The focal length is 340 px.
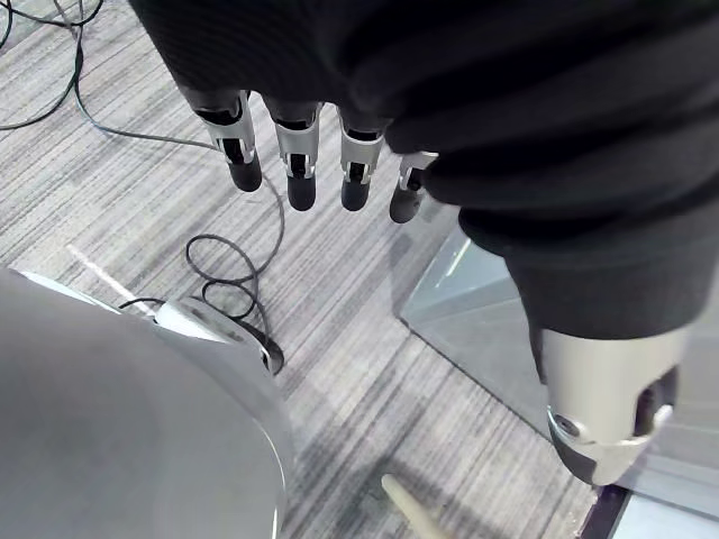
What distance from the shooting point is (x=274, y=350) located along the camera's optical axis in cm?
57.0

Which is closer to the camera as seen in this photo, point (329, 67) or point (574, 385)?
point (329, 67)

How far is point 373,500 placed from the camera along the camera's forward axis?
55.0cm

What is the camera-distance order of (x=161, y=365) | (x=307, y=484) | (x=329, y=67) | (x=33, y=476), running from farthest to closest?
(x=307, y=484)
(x=161, y=365)
(x=33, y=476)
(x=329, y=67)

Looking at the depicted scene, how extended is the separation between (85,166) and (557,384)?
0.75 meters

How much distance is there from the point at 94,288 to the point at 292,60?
0.64 meters

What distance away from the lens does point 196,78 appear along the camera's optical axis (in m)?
0.07

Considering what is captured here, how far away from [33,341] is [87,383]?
0.02 meters

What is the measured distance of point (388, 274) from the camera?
0.64 m

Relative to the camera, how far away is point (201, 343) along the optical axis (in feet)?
0.69

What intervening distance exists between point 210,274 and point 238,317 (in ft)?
0.29

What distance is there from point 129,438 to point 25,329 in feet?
0.18

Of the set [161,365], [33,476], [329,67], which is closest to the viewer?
[329,67]

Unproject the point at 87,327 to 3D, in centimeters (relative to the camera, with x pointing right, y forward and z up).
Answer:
(-11.4, 13.9, -1.9)

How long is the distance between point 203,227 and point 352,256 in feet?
0.87

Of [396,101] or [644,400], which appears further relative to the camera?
[644,400]

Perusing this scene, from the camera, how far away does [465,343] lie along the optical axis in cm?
54.0

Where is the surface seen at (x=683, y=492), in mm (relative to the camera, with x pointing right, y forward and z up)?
(466, 491, -312)

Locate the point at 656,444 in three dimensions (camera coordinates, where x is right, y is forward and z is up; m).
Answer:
(0.366, 0.427, -0.208)

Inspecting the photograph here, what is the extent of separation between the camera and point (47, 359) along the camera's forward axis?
11.8 centimetres

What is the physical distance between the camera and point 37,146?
571mm

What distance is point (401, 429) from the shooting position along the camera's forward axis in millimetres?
582

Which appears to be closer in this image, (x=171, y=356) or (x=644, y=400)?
(x=644, y=400)
